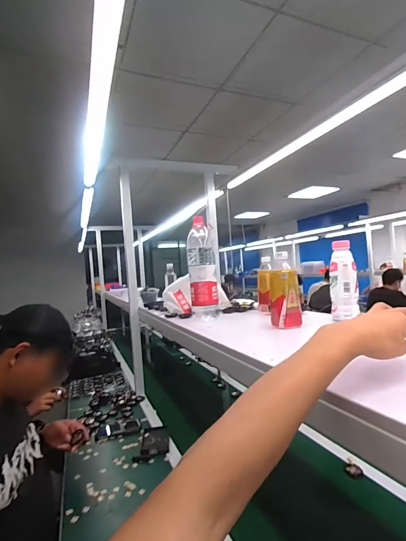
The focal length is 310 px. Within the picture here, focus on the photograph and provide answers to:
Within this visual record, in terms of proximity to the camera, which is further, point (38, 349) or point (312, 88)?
point (312, 88)

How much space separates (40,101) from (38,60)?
0.08m

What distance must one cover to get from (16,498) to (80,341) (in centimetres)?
152.7

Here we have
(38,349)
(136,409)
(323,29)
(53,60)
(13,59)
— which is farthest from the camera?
(323,29)

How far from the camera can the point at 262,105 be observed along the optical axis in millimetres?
2170

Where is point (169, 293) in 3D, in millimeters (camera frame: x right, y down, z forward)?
(-119, 83, 1110)

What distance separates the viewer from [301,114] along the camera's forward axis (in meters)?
2.19

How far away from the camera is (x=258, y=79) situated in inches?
77.72

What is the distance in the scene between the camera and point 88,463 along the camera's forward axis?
3.097 ft

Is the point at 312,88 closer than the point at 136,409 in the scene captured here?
No

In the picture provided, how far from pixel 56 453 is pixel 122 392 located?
21.61 inches

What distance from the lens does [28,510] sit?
72.2 centimetres

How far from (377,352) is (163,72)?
1.96m

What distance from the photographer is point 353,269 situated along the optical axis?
0.76 metres

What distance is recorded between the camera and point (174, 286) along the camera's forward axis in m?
1.11

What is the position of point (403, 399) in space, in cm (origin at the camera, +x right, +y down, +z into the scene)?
(22.4, 14.4, 34.5)

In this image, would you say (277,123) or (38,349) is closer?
(38,349)

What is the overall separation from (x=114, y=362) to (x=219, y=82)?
1.85 meters

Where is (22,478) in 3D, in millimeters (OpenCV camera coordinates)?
(-446, 516, 762)

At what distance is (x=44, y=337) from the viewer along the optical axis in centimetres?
83.2

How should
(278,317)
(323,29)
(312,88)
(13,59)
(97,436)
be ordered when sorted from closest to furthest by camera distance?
(13,59), (278,317), (97,436), (323,29), (312,88)

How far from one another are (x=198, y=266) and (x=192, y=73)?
4.960ft

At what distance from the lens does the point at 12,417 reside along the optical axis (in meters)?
0.79
